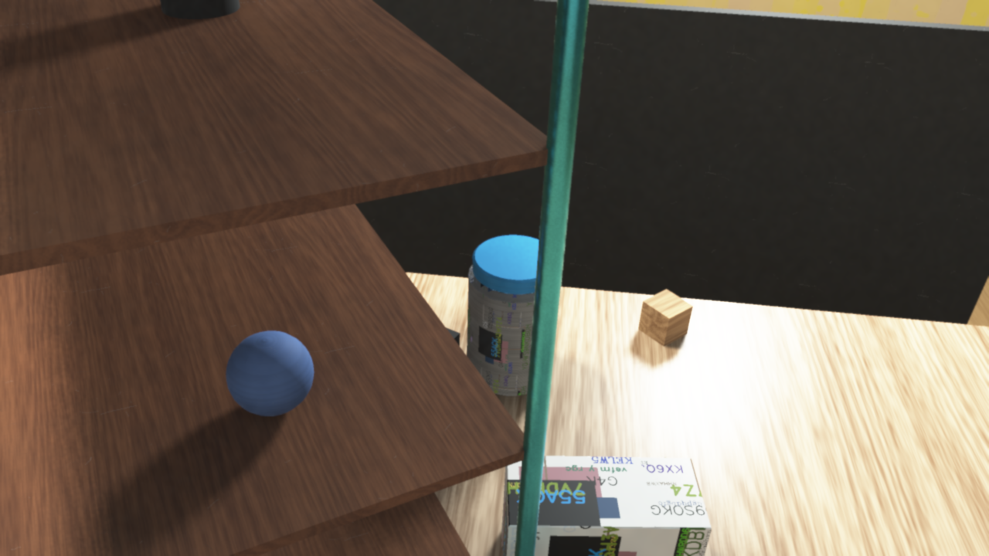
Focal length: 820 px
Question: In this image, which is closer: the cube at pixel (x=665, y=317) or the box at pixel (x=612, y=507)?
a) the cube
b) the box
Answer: b

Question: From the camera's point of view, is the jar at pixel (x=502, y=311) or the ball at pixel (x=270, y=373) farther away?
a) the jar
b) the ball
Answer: a

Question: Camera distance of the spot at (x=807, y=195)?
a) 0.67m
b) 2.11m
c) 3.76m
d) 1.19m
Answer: d

